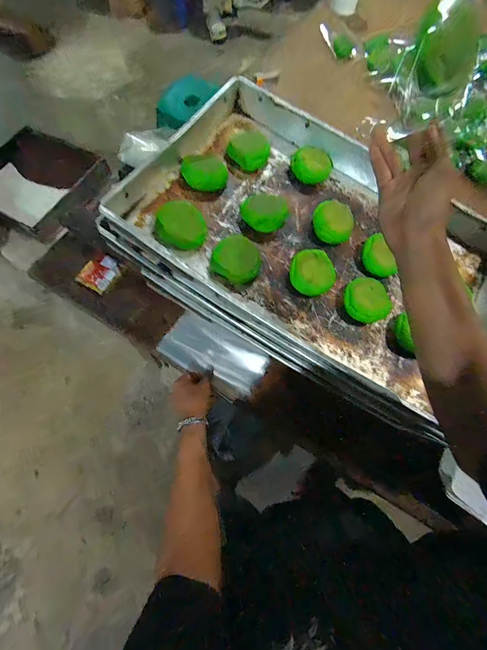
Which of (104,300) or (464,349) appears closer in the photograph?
(464,349)

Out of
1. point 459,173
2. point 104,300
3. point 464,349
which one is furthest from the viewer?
point 459,173

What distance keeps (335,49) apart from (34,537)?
2.040 m

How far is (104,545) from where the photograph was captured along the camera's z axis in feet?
3.607

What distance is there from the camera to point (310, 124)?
0.589 meters

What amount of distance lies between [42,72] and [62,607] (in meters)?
2.761

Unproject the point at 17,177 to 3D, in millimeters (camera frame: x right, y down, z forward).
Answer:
(-1163, -762, 1577)

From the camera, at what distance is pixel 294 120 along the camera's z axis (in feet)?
1.947

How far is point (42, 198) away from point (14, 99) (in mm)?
859

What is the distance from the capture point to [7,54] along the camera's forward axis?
1875 millimetres

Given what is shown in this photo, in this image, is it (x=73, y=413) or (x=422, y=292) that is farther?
(x=73, y=413)

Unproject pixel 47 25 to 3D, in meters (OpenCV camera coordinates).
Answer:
(-1.233, -1.881, 1.920)

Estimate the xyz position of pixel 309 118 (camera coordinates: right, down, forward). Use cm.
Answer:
(12.6, -39.2, 58.2)

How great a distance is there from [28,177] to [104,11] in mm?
1284

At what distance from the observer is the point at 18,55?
1.896 metres

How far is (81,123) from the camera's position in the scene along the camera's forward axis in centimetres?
187.8

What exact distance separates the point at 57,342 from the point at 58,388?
0.690ft

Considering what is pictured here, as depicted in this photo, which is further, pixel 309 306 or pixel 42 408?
pixel 42 408

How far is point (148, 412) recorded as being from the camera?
131.0 cm

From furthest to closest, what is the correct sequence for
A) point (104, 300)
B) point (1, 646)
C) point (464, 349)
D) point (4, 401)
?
point (4, 401), point (1, 646), point (104, 300), point (464, 349)

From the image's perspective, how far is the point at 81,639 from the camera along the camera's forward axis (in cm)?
97.5

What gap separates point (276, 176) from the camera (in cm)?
59.3

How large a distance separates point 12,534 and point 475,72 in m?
2.287
